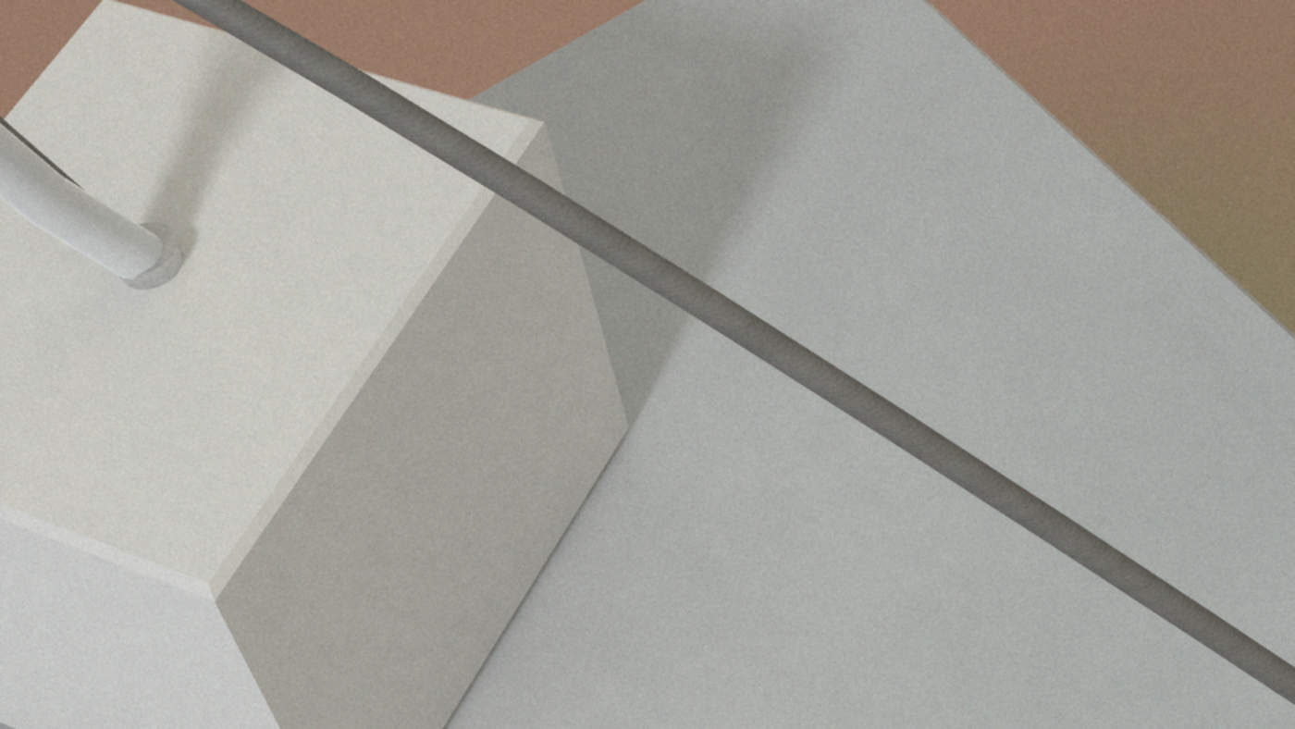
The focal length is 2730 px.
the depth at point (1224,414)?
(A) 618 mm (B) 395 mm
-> A
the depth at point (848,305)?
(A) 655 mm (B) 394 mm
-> A
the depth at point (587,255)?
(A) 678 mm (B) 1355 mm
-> A
